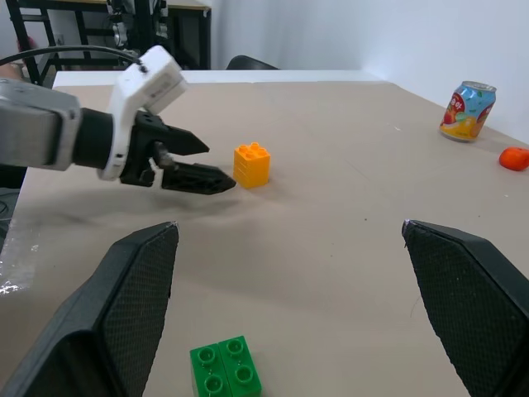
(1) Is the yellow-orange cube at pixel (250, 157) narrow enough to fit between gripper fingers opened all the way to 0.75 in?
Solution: nope
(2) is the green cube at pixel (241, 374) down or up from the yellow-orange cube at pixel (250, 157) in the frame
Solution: down
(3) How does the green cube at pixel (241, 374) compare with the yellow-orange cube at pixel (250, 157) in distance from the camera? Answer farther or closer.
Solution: closer
